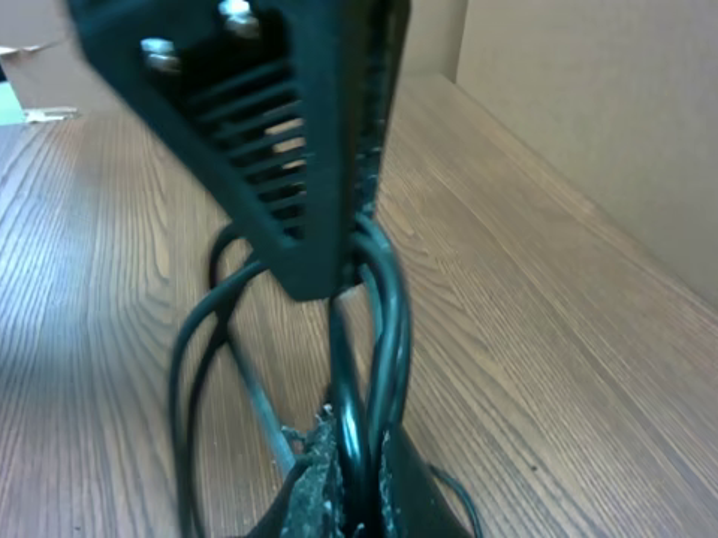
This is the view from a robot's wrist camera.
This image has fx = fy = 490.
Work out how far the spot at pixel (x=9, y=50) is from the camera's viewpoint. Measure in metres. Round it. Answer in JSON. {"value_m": 0.74}
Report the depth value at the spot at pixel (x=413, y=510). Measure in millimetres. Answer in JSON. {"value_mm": 60}
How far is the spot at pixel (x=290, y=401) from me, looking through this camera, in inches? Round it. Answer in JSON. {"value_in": 17}
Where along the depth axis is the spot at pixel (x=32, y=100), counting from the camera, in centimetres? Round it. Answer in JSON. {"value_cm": 79}
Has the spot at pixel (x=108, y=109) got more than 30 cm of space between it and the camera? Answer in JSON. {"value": true}
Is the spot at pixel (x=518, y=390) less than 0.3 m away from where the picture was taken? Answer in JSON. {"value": false}
